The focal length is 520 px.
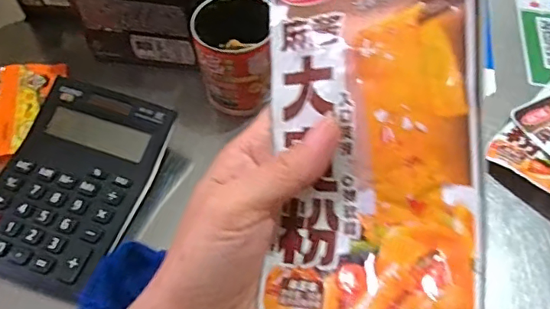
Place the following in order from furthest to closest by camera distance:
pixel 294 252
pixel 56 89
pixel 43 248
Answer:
pixel 56 89 → pixel 43 248 → pixel 294 252

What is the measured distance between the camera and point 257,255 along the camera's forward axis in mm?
212

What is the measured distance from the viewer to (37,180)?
36.8cm

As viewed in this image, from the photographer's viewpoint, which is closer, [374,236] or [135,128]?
[374,236]

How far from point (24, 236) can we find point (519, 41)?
429mm

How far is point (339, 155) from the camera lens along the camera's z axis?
0.21m

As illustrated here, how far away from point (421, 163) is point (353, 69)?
0.05 m

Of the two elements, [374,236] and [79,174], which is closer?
[374,236]

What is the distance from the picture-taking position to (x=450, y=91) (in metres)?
0.19

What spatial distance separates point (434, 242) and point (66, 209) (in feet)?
0.85

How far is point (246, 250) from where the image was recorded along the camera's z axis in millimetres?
207

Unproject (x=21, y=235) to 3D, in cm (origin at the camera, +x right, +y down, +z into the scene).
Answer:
(-16.4, 5.3, 35.0)

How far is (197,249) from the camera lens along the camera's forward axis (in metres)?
0.20

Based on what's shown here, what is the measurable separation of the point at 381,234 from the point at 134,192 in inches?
8.09

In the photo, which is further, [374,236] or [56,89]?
[56,89]

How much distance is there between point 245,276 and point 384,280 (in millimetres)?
55

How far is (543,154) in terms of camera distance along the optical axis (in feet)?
1.25

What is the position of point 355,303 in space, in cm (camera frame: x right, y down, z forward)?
(3.2, 5.8, 20.5)

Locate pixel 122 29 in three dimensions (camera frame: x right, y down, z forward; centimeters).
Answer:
(-12.2, -10.0, 42.0)

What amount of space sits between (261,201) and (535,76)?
1.089 ft

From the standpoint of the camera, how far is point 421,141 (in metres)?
0.20

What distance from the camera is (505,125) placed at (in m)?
0.40

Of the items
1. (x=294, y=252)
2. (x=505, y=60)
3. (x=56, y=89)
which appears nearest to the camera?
(x=294, y=252)
